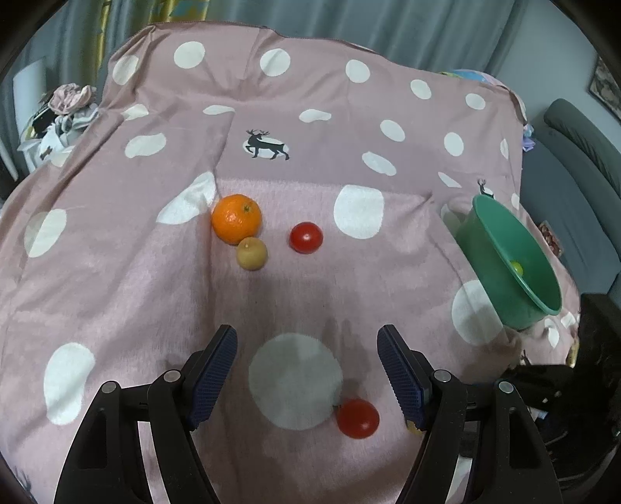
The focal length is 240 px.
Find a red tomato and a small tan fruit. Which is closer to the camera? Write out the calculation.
Red tomato: pixel (306, 237), depth ~ 21.0 cm
Small tan fruit: pixel (252, 252), depth ~ 18.3 cm
Comparison: 18.3 < 21.0
Answer: small tan fruit
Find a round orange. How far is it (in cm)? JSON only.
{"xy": [235, 219], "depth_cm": 18.5}
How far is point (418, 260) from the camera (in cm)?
25.0
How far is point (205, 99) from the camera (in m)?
0.38
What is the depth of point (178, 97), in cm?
35.6
